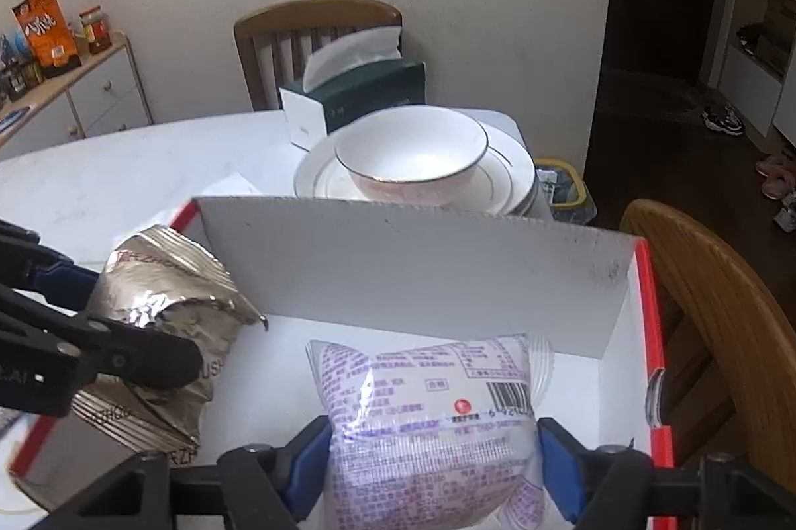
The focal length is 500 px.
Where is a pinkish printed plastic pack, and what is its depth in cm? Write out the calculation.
Location: (436, 448)
Edges: (330, 451), (536, 434)
Size in the image = √((536 - 330)² + (451 - 434)²) = 207 px
True size ≈ 5.4 cm
Distance = focal length · true size / size in the image = 500 · 5.4 / 207 = 13.0 cm
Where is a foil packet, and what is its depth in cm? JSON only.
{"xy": [159, 281], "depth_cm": 16.4}
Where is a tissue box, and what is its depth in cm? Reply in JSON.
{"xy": [384, 84], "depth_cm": 49.6}
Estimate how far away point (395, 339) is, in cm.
34.3
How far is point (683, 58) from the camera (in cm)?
241.7
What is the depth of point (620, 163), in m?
1.880
